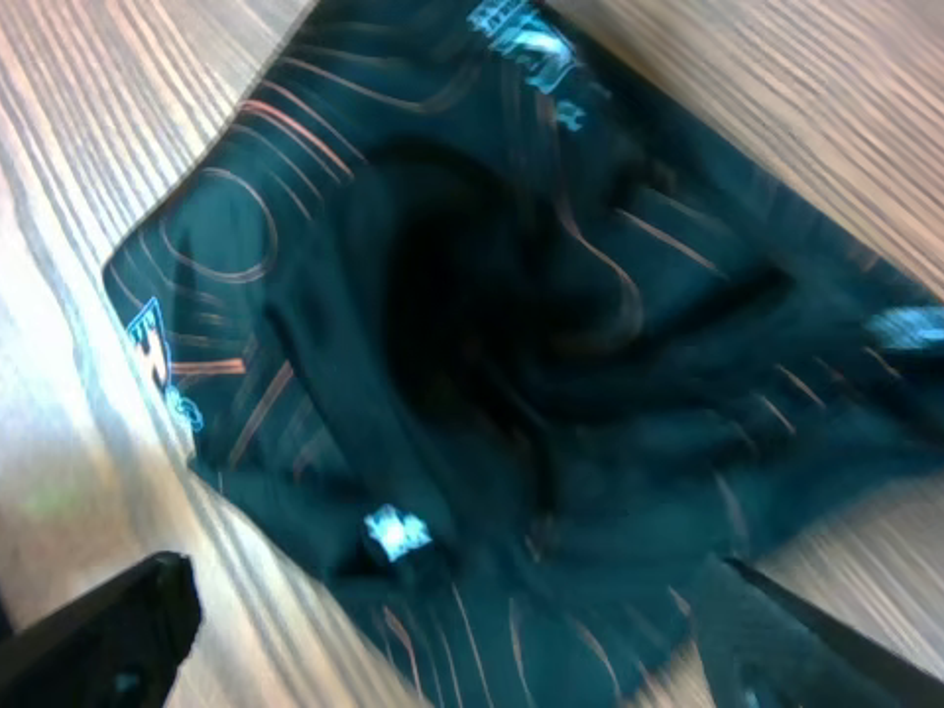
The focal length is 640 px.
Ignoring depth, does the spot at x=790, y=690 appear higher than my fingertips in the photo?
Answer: No.
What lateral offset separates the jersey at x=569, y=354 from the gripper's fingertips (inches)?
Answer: 1.5 in right.
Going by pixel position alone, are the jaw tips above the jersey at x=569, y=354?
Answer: No.
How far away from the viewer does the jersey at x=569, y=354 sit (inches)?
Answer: 7.8 in.
